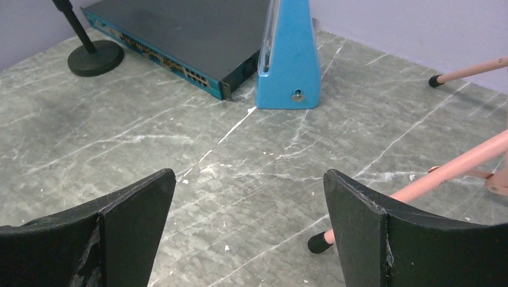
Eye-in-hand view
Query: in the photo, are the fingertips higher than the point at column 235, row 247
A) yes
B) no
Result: A)
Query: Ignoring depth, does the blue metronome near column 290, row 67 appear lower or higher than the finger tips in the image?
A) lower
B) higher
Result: B)
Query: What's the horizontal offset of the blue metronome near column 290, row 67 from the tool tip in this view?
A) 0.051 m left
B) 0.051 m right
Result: B)
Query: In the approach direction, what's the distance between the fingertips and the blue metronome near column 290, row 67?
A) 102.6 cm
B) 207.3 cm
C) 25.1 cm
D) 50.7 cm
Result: C)
